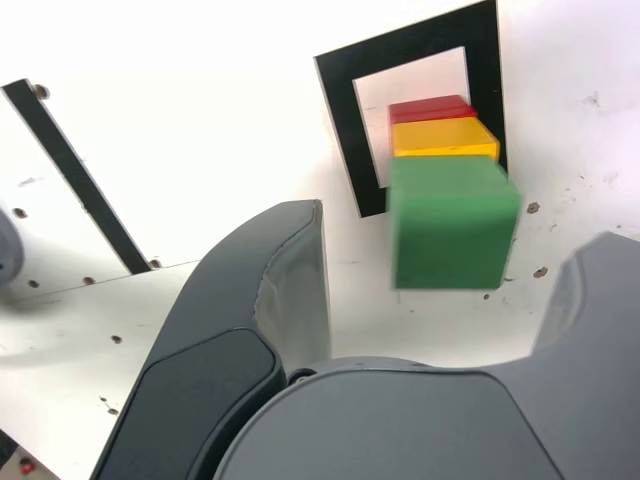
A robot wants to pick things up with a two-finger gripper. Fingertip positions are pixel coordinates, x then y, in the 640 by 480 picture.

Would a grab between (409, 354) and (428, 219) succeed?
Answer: No

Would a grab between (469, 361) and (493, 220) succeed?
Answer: No

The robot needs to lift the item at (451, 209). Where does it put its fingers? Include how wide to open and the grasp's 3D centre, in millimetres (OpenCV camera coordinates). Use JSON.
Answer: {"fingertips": [[441, 291], [466, 101]], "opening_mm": 88, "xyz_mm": [57, -13, 163]}

